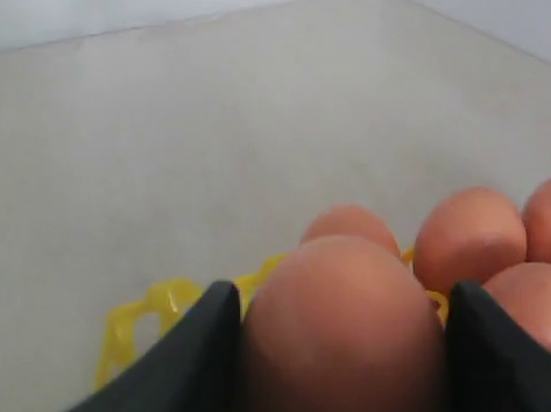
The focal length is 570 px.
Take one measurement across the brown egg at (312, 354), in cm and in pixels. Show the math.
True size ≈ 3.7 cm
Edge pixels: (240, 354), (444, 354)
Size in pixels = 444 - 240 = 204 px
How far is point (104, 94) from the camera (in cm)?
52.7
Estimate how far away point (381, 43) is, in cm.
60.8
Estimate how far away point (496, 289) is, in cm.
18.9
